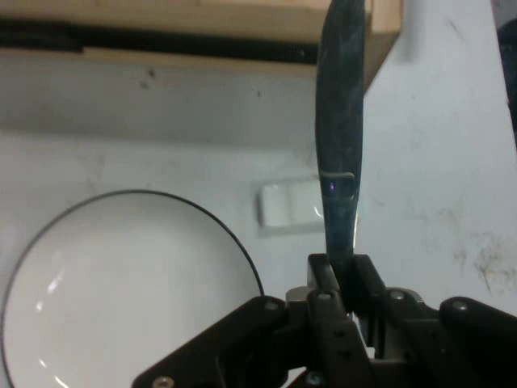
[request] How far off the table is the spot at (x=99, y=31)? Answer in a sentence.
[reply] It's 0.072 m up.
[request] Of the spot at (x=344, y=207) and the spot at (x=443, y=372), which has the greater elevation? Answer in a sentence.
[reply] It's the spot at (x=443, y=372).
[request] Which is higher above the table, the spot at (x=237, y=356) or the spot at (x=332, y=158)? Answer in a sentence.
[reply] It's the spot at (x=237, y=356).
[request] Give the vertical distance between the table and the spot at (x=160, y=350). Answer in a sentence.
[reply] Its height is 0.000 m.
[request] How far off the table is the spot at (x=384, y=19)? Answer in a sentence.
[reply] Its height is 0.112 m.
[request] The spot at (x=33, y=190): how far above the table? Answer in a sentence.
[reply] It's 0.000 m up.
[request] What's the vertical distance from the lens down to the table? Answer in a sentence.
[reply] The camera is at 0.354 m.
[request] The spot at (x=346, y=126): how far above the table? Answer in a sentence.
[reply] Its height is 0.197 m.
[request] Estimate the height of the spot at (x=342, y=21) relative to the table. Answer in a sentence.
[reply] Its height is 0.212 m.
